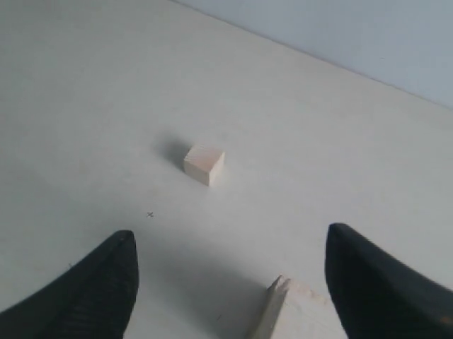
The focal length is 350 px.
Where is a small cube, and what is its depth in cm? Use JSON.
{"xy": [203, 162], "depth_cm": 43.8}
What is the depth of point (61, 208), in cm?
44.1
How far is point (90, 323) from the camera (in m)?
0.084
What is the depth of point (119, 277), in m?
0.102
